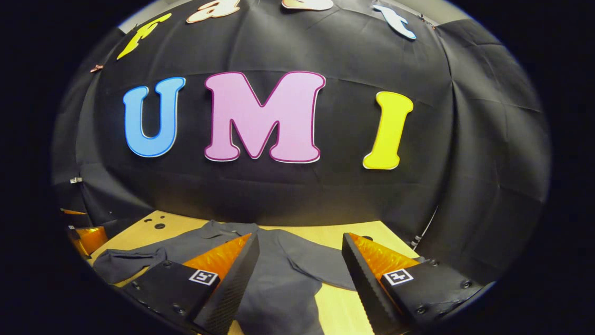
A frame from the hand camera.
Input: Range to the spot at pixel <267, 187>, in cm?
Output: approximately 57 centimetres
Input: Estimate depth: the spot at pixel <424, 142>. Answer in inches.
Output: approximately 22 inches
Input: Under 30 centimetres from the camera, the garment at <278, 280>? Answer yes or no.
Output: no
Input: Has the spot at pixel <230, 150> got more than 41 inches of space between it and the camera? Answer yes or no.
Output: no
